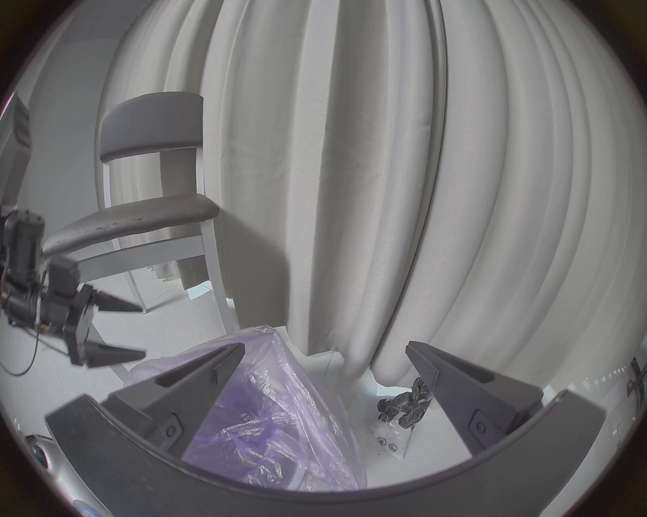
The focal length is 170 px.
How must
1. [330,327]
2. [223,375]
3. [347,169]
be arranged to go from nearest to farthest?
[223,375] → [347,169] → [330,327]

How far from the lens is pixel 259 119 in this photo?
0.983 feet

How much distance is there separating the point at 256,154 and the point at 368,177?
0.245 metres

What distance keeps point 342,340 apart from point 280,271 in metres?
0.260

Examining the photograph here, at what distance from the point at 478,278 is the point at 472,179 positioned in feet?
0.543

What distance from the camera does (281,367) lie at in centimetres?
20.2

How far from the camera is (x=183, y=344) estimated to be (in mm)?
445

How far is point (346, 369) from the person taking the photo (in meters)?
0.395

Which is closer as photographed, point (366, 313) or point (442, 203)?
point (442, 203)

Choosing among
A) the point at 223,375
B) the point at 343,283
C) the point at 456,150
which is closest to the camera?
the point at 223,375

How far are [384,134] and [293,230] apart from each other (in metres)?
0.272

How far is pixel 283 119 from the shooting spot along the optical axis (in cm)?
31.5

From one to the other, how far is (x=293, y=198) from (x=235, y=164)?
0.495 ft

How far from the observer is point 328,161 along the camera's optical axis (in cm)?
26.6

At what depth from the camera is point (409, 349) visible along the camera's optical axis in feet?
0.297

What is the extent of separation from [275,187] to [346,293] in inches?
11.57

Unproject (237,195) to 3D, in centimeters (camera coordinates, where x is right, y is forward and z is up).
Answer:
(-19.4, 35.8, 14.5)

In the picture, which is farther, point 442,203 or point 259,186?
point 259,186

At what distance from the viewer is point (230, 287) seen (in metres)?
0.452

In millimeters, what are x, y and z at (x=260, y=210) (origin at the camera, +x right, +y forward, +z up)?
(-147, 392, 114)

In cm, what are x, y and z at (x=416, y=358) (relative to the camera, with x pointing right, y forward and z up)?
(5.2, 8.2, -5.5)

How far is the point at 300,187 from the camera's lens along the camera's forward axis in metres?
0.334
